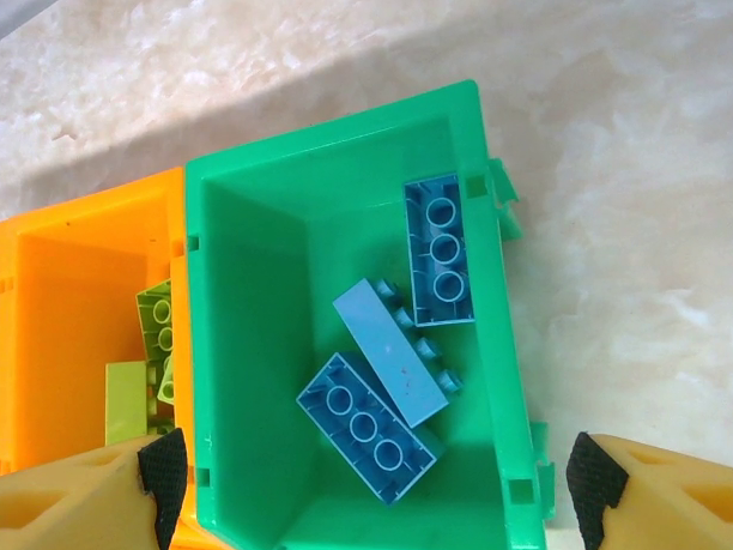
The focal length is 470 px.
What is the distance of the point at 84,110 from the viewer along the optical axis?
1.146 feet

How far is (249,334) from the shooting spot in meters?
0.20

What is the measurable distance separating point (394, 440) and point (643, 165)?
0.516 feet

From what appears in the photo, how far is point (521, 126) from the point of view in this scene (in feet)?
0.71

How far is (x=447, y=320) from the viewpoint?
199 millimetres

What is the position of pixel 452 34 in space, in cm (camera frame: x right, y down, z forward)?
(4.3, -12.1, 23.6)

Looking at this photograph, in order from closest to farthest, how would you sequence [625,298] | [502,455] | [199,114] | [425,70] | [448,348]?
1. [502,455]
2. [625,298]
3. [448,348]
4. [425,70]
5. [199,114]

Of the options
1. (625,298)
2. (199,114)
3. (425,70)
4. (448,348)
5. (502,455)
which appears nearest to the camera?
(502,455)

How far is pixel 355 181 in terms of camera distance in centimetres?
20.5

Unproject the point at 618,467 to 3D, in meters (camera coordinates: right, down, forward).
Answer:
(0.041, 0.031, 0.075)

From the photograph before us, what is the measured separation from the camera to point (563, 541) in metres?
0.19

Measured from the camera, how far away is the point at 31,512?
70 mm

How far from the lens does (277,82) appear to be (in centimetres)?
27.8

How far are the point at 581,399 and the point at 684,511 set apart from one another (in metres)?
0.15

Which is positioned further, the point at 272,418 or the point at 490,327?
the point at 272,418

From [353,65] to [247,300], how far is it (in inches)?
5.64

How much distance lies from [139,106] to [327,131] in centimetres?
22.2

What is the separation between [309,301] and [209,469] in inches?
3.95

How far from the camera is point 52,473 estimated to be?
0.241ft

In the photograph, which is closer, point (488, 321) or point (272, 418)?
point (488, 321)

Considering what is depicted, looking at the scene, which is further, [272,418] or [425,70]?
[425,70]

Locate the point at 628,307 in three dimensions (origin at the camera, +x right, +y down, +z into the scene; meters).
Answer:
(0.109, 0.013, 0.193)

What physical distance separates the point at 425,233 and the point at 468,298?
1.41 inches
